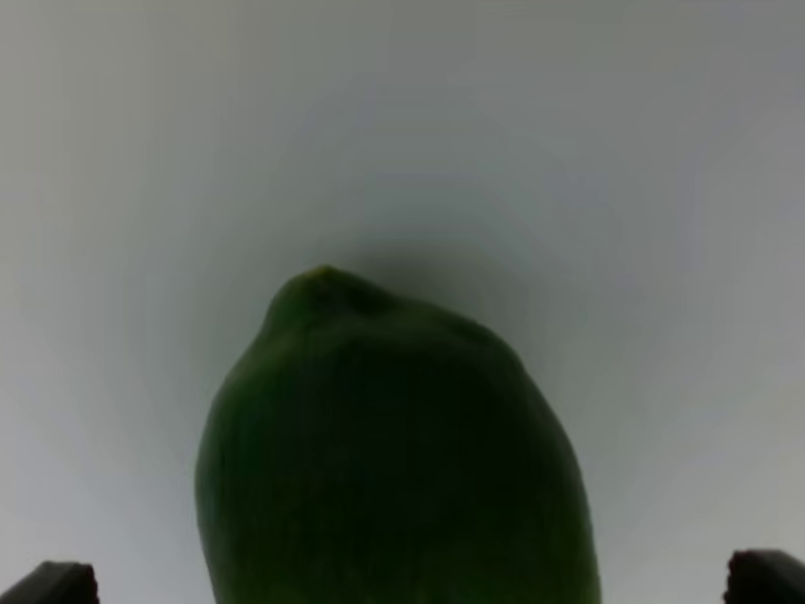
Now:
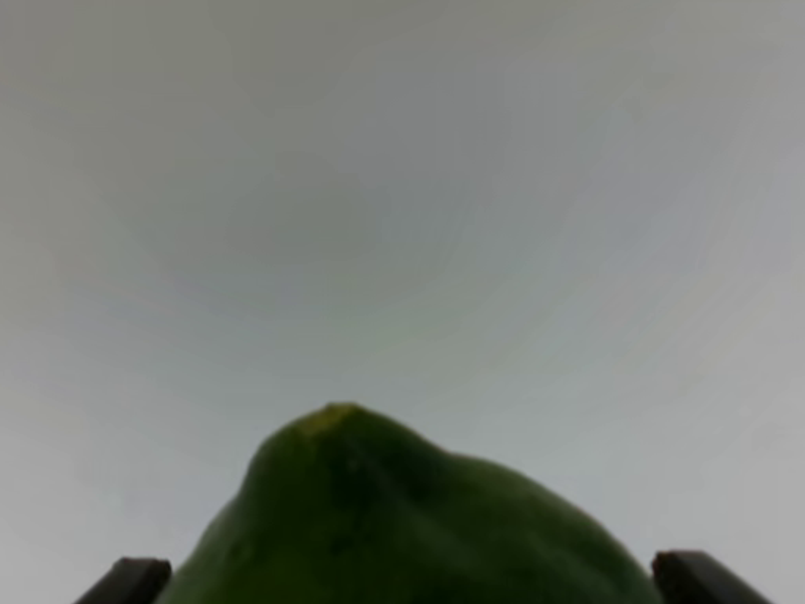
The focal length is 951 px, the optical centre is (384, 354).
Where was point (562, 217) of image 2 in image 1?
out of view
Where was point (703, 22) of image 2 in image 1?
out of view
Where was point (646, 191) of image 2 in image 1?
out of view
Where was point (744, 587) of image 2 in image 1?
on the gripper
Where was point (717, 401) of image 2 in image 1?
out of view
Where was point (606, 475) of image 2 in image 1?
out of view
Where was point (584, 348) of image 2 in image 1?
out of view
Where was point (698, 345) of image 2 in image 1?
out of view
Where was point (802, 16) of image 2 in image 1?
out of view
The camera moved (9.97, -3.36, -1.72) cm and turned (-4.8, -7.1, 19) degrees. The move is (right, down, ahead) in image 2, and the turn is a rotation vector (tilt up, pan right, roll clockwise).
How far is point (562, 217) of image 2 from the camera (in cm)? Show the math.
Same point in image 1: out of view, so can't triangulate
Depth ≈ 17.7 cm
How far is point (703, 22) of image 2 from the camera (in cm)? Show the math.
Same point in image 1: out of view, so can't triangulate
Depth ≈ 16.8 cm
